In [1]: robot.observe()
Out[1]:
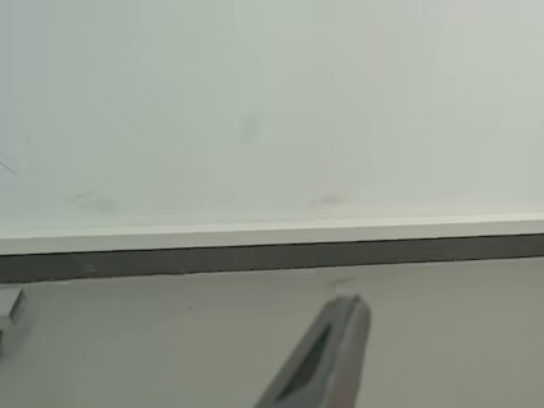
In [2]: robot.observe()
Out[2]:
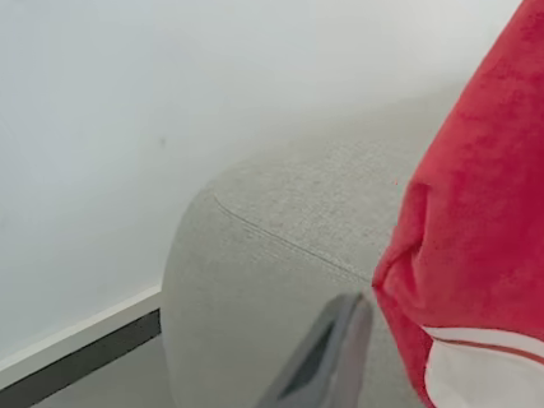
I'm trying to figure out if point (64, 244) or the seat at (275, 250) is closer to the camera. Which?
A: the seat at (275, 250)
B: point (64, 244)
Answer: A: the seat at (275, 250)
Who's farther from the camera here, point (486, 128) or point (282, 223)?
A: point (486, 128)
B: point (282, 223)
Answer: B: point (282, 223)
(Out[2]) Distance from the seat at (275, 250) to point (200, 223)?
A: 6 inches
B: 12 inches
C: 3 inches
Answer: C: 3 inches
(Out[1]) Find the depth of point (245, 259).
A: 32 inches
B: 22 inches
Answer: A: 32 inches
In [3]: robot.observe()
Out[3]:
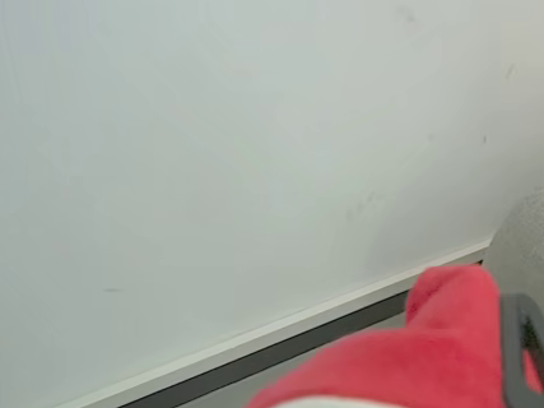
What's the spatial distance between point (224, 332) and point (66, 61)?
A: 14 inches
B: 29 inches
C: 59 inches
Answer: A: 14 inches
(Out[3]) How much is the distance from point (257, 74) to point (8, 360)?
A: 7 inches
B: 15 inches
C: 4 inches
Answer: B: 15 inches
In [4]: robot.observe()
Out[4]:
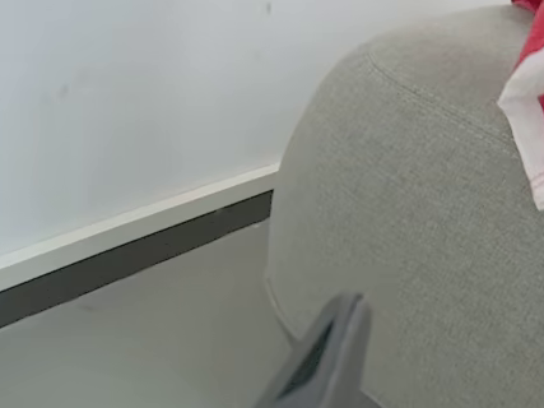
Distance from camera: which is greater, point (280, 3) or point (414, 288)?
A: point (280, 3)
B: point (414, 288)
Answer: A: point (280, 3)
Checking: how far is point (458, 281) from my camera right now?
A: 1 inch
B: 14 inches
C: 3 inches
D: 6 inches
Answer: B: 14 inches
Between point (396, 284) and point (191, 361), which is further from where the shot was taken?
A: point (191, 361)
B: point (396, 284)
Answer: A: point (191, 361)
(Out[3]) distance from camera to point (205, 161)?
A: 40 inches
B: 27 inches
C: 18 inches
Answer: B: 27 inches
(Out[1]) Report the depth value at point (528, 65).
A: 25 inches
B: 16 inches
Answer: A: 25 inches
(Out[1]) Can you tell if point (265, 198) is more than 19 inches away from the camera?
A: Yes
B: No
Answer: A: Yes
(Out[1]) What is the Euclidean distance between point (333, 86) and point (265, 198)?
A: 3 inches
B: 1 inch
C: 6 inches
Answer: C: 6 inches
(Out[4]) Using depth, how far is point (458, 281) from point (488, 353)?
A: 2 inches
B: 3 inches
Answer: A: 2 inches
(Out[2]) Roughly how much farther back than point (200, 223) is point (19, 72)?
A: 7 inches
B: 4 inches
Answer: B: 4 inches
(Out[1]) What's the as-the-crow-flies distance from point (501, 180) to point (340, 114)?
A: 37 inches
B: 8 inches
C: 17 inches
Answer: B: 8 inches
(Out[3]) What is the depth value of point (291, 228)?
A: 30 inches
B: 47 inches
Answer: A: 30 inches
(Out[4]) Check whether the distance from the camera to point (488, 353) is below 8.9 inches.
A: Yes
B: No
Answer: B: No
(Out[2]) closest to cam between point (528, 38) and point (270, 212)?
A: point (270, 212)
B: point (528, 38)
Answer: B: point (528, 38)
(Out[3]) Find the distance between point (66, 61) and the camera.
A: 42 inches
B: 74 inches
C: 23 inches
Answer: C: 23 inches
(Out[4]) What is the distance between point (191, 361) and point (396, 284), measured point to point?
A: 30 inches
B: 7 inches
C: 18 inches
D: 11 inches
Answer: D: 11 inches
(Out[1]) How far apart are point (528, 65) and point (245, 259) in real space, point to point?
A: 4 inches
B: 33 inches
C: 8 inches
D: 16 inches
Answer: D: 16 inches
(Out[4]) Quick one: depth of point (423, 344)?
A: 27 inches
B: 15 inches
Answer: B: 15 inches
